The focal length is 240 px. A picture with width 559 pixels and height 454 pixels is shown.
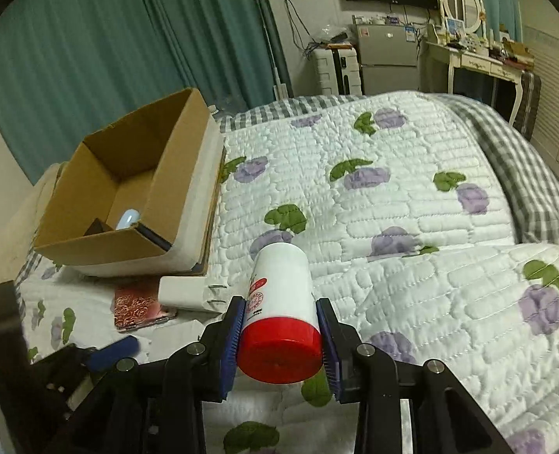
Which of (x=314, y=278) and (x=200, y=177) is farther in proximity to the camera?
(x=200, y=177)

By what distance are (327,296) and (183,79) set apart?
7.390 ft

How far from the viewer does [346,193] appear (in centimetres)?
21.7

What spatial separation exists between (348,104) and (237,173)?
19.3cm

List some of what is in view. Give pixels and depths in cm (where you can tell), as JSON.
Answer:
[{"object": "box", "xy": [86, 245], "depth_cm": 15.8}, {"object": "white dresser", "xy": [476, 62]}, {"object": "small fridge", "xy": [388, 58], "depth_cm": 113.9}, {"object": "red cap", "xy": [280, 351], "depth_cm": 8.2}]

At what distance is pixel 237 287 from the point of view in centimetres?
22.0

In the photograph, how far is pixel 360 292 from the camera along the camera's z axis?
16.2 centimetres

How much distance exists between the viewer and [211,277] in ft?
0.787

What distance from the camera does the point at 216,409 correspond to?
13.2 centimetres

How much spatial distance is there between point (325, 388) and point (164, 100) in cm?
32.3

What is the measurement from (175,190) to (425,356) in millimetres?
214

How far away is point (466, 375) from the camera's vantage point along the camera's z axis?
7.9cm

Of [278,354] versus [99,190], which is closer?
[278,354]

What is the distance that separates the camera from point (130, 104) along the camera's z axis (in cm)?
120.5

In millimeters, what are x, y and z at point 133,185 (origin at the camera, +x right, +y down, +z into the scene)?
(-234, -70, 333)

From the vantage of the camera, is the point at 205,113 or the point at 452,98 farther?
the point at 452,98

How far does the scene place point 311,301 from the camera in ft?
0.354

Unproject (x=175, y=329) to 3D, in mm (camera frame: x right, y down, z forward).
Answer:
(-85, 82, 171)
